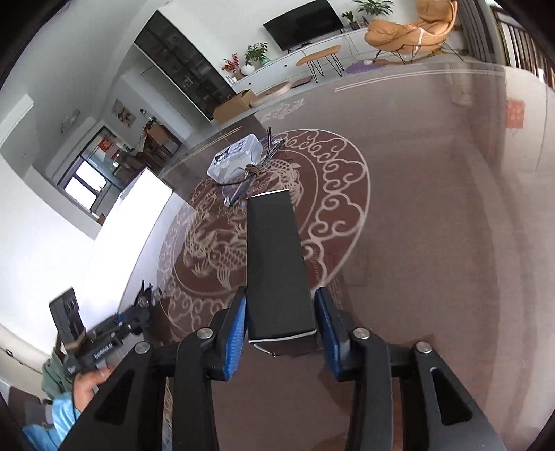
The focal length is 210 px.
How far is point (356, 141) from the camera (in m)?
0.223
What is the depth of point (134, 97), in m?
3.025
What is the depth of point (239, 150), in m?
0.303
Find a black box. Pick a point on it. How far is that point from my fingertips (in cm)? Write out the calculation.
Where the fingertips would meet: pixel (282, 296), depth ~ 12.9 cm
Black box: pixel (280, 309), depth ~ 10.4 cm
Ahead = object depth - fingertip depth = 10.4 - 12.9 = -2.5 cm
Right of the fingertips ~ -0.1 cm
Down from the fingertips ~ 0.0 cm
Distance = sqrt(ahead**2 + right**2 + down**2) = sqrt((-2.5)**2 + (-0.1)**2 + 0.0**2) = 2.5 cm
